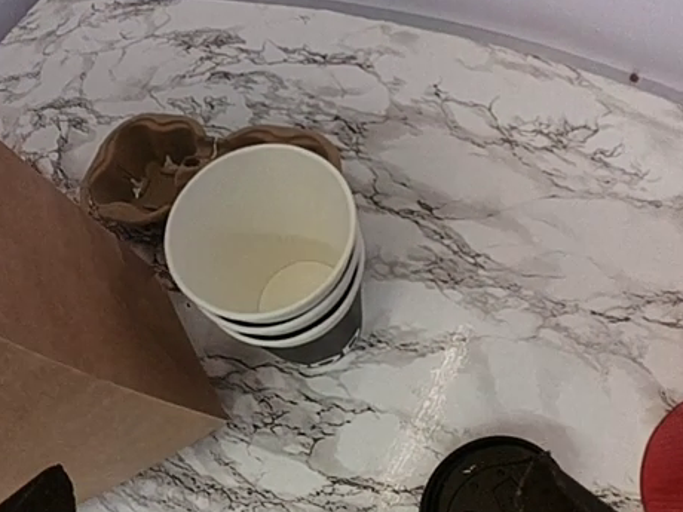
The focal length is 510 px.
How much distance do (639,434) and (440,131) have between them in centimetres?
27.4

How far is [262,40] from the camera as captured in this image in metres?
0.488

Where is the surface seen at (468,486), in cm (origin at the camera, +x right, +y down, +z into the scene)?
(7.2, 12.7, 26.0)

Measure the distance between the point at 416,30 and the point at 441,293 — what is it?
0.269 m

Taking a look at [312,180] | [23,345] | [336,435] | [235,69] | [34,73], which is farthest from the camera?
[34,73]

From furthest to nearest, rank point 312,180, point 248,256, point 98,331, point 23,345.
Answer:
1. point 248,256
2. point 312,180
3. point 98,331
4. point 23,345

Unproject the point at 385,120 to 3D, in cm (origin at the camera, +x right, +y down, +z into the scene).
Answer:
(3.8, -11.2, 41.8)

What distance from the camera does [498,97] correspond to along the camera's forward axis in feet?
1.361

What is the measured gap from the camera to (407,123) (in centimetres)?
41.4

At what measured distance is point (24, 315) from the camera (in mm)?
148

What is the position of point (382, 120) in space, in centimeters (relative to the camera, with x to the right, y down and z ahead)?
(3.5, -11.3, 41.9)

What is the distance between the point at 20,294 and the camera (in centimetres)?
15.2

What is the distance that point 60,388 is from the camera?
164mm

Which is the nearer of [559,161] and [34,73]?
[559,161]

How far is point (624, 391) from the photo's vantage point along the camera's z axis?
29.9cm

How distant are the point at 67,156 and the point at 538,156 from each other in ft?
1.453

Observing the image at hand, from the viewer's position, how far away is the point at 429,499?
27.0cm

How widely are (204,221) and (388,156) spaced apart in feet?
0.644

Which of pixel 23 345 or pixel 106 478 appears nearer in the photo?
pixel 23 345

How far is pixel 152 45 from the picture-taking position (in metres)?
0.518

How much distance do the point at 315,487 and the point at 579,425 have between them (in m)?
0.174

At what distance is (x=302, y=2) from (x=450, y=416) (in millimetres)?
451

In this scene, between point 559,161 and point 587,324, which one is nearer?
point 587,324
